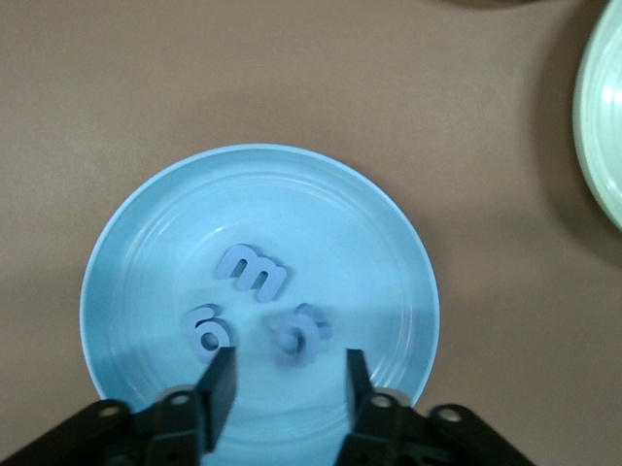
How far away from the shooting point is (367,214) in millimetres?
211

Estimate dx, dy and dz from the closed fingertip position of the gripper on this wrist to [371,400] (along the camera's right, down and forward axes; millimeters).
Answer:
(28, -11, -48)

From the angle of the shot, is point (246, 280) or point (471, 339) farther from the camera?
point (471, 339)

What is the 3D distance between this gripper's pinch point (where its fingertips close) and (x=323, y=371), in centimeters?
7.2

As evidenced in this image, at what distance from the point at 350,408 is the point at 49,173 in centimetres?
21.2

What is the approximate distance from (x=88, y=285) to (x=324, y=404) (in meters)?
0.153

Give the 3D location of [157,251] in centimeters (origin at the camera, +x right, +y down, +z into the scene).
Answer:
(-9.0, 0.8, 21.6)

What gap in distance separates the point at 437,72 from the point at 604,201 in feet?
0.393

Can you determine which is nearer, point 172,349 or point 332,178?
point 332,178

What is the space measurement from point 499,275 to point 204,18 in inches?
9.09

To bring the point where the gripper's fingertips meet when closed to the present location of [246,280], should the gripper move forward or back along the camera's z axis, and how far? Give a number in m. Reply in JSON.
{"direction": "forward", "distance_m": 0.052}

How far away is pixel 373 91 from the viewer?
0.218 m

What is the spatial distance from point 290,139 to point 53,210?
14.6 centimetres

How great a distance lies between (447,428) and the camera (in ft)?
0.334

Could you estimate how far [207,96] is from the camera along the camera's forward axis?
216 millimetres

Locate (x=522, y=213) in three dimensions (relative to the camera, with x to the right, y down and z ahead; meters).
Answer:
(0.127, -0.015, 0.229)

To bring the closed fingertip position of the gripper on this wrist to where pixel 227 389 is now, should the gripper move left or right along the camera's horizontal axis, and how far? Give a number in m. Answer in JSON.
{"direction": "left", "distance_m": 0.023}

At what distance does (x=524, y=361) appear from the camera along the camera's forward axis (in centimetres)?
23.9

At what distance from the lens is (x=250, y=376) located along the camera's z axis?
231mm

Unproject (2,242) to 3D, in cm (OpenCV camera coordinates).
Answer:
(-18.5, 0.3, 22.2)

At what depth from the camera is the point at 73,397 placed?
0.234m

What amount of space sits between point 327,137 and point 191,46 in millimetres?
92

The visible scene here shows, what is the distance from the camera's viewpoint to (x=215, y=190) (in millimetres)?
210

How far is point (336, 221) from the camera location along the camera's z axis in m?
0.218
